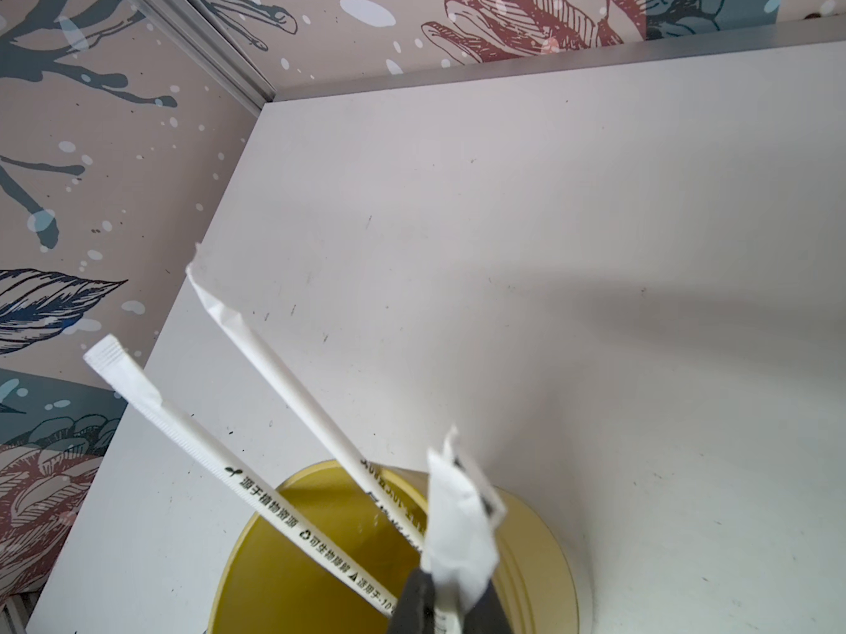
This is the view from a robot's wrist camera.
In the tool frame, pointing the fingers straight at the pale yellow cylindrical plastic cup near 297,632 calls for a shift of 6.3 cm to the left and 9.4 cm down.
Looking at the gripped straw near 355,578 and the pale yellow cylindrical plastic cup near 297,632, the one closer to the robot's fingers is the gripped straw.
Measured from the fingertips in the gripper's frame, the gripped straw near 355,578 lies 3.7 cm to the left, 6.9 cm down and 5.3 cm forward.
